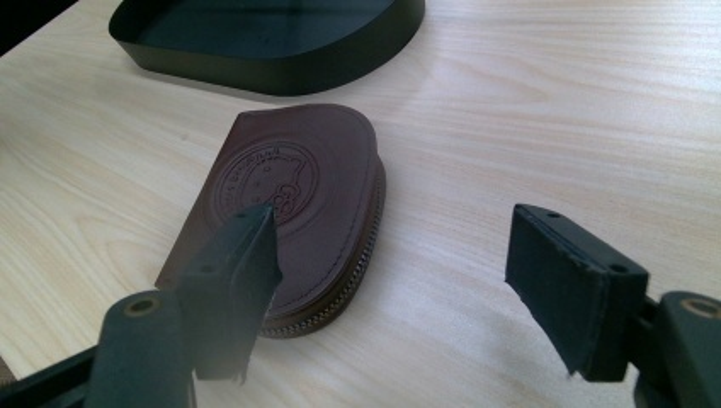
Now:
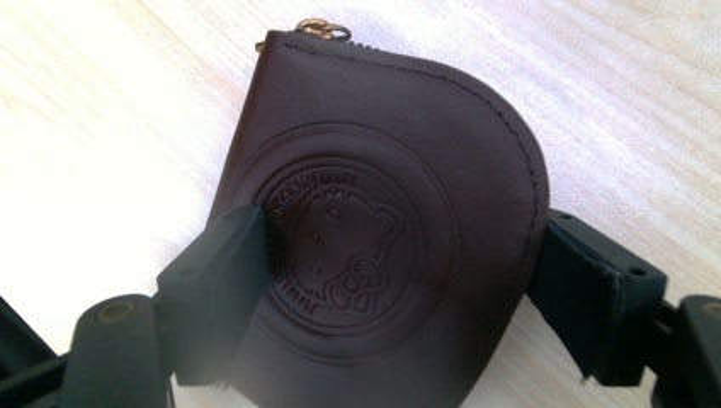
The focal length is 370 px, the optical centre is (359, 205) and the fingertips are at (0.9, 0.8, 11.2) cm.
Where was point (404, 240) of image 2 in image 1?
[306, 168]
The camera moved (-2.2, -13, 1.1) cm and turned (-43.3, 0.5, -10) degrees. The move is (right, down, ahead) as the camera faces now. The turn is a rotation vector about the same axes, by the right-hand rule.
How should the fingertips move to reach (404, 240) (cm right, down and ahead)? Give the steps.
Match in image 1: (306, 168)
Lens distortion: small
Without the rotation = (306, 168) rotated by (43.3, -0.5, 10) degrees = (319, -237)
Disparity in y = -237 - 240 = -477 px
Pixels from centre = -237 - 205 = -442 px
Depth = (focal length * move down - pixels from centre * move ahead) / disparity = (370 * (-13) - (-442) * 1.1) / (-477) = (-4810 - (-486.2)) / (-477) = -4323.8 / (-477) = 9.1 cm
Right of the camera = (x - centre x) * depth / focal length = (404 - 359) * 9.1 / 370 = 1.1 cm
Down from the camera = (y - centre y) * depth / focal length = (240 - 205) * 9.1 / 370 = 0.9 cm
Offset = (right, down, depth) - fingertips = (1.1, 0.9, 9.1) - (0.9, 0.8, 11.2) = (0.2, 0.1, -2.1) cm
Between the fingers? yes
